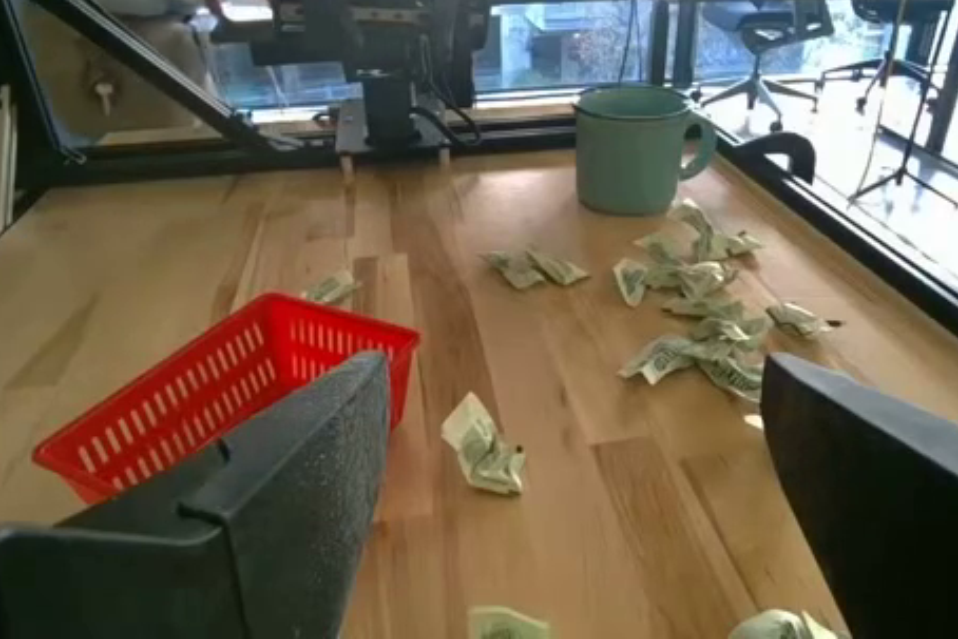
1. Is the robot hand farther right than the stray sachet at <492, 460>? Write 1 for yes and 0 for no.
1
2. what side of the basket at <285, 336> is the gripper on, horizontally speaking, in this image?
Right.
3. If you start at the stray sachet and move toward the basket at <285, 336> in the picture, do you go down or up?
Up.
